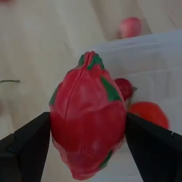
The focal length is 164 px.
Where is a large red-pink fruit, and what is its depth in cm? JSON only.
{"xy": [87, 136], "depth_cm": 8.5}
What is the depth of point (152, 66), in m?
0.183
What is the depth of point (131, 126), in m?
0.094
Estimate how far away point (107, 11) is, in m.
0.196
